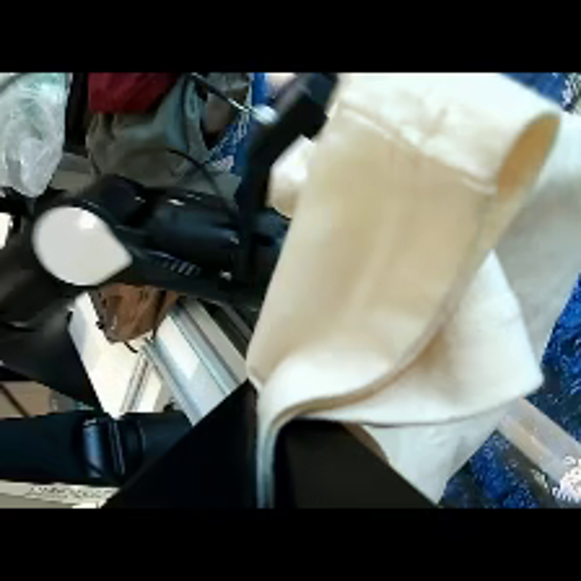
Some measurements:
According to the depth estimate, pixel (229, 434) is 0.13 m from the camera.
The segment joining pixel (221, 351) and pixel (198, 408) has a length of 0.08 m.
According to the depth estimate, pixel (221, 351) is 0.73 m from the camera.
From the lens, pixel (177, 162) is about 0.79 m away.
